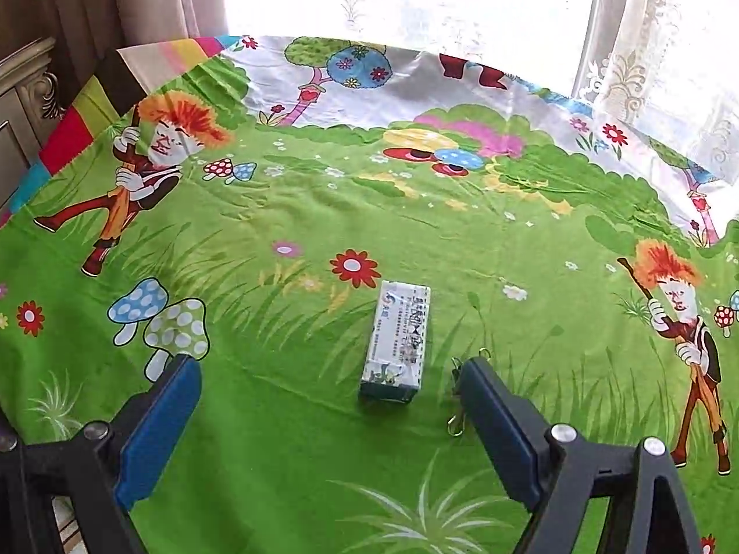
in the image, relative to the small white-and-green carton located at x=396, y=341, is the green cartoon cloth located at x=268, y=478 left or right?
left
Looking at the frame, which way is the bench cloth located at x=303, y=478 from the small white-and-green carton located at x=396, y=341, up or down?
down
Is the small white-and-green carton located at x=396, y=341 too wide for a 4.5 cm grip? Answer yes or no.
no
